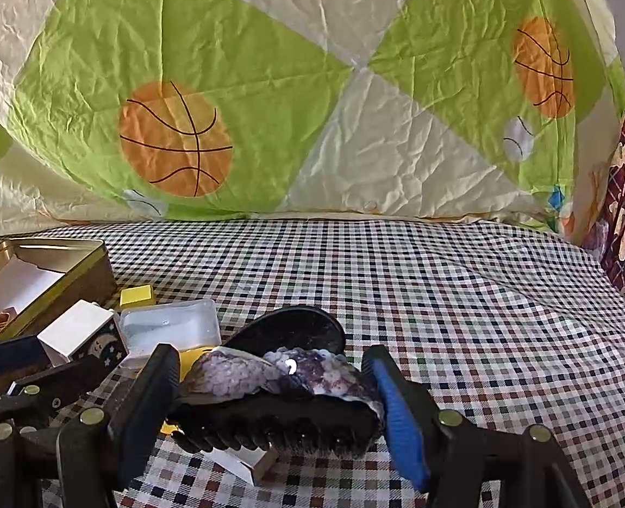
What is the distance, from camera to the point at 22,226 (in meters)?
0.42

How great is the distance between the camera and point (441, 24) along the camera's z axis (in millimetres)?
339

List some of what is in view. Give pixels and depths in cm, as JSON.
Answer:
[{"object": "purple-white sequinned bow", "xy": [282, 377], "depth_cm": 9.9}]

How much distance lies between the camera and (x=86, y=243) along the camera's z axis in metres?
0.29

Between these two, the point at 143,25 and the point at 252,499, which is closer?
the point at 252,499

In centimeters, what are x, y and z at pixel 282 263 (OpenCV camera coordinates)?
(-3.2, 1.1, 35.8)

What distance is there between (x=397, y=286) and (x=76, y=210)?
0.49 meters

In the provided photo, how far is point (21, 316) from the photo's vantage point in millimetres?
171

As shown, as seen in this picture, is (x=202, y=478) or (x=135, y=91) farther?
(x=135, y=91)

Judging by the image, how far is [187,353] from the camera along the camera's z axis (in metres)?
0.19

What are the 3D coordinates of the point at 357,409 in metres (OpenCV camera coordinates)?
(0.014, 0.045, 0.091)

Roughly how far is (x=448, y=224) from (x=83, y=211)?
560 millimetres

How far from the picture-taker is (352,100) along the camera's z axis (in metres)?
0.38

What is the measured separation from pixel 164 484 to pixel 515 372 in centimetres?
24.8

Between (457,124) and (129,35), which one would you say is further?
(457,124)

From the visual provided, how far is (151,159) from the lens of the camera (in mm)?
388

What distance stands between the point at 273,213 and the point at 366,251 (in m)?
0.14

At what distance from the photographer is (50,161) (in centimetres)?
38.3
